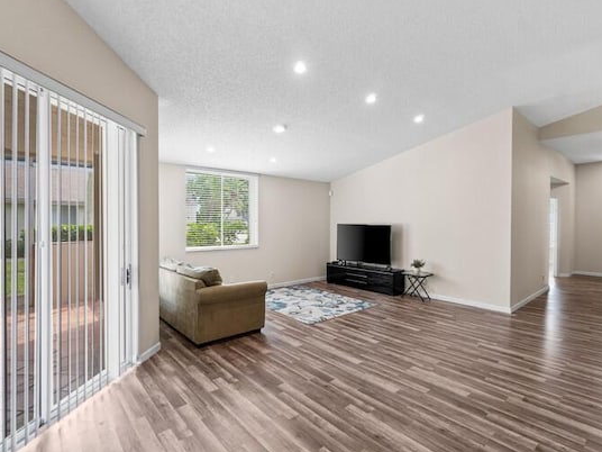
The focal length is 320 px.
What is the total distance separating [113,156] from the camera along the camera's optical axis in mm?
2876

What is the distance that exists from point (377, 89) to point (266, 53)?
155 cm

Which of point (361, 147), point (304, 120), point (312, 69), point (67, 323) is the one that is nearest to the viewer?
point (67, 323)

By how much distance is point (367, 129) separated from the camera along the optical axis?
16.8ft

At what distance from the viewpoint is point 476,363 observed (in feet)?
10.3

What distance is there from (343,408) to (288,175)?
532cm

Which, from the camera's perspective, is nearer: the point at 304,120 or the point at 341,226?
the point at 304,120

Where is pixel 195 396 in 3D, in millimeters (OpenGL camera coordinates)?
(-835, -1354, -2534)

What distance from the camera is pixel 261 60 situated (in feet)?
10.2

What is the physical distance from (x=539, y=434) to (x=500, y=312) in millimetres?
3261

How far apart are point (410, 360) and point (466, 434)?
115 centimetres

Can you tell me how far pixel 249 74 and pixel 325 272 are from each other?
18.1 ft

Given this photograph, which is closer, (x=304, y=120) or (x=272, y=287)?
(x=304, y=120)

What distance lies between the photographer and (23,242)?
6.31 feet

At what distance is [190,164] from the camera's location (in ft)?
18.9

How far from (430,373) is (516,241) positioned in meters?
3.20

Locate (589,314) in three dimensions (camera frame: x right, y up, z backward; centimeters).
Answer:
(439, -135, -485)

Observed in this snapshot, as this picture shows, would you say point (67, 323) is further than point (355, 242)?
No

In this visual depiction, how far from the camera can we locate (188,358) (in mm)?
3264

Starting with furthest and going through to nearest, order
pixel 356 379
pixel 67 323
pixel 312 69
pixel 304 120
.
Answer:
pixel 304 120
pixel 312 69
pixel 356 379
pixel 67 323

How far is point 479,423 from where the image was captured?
85.7 inches

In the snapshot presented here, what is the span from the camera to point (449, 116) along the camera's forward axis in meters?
4.93

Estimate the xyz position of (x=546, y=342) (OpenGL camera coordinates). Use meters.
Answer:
(2.86, -1.36, -3.70)
